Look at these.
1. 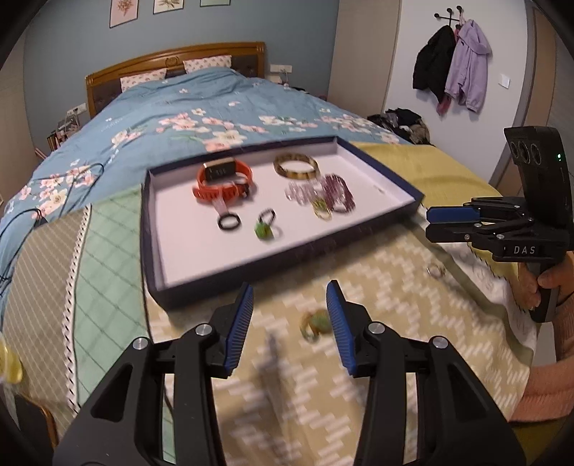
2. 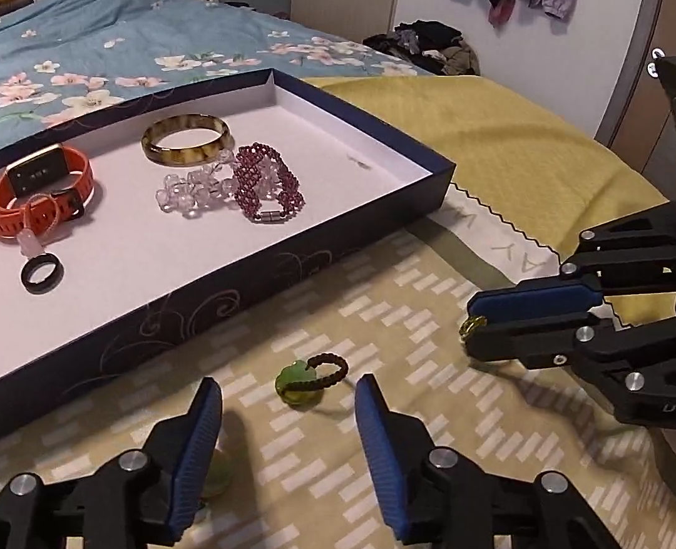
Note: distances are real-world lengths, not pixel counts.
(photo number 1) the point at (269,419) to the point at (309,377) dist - 39 mm
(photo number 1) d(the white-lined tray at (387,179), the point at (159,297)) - 298 mm
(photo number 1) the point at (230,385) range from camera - 111 mm
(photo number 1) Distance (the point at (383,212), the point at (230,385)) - 193 mm
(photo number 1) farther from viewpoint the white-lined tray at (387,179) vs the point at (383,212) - the white-lined tray at (387,179)
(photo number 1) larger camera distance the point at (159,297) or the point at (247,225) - the point at (247,225)
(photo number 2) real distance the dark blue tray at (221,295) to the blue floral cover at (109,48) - 1007 mm
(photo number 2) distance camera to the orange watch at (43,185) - 189 mm
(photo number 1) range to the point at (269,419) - 97 mm
